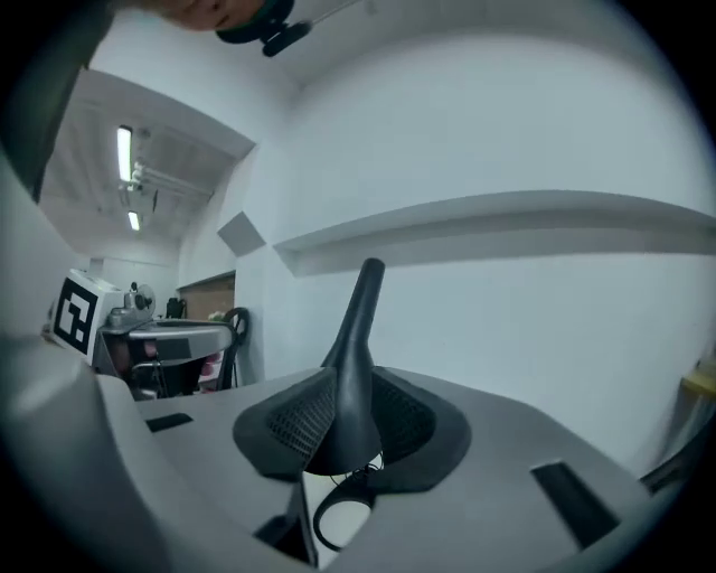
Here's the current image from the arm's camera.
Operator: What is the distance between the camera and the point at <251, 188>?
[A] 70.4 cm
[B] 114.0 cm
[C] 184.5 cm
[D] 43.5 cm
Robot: A
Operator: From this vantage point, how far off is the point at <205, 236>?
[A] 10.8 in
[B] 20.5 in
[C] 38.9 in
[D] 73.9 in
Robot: D
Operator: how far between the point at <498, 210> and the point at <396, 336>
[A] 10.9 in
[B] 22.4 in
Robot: B
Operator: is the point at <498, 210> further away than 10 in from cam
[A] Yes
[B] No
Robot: A
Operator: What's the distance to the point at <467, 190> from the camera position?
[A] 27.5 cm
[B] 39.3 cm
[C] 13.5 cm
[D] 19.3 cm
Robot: B
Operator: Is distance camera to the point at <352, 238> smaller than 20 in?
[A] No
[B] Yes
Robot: A
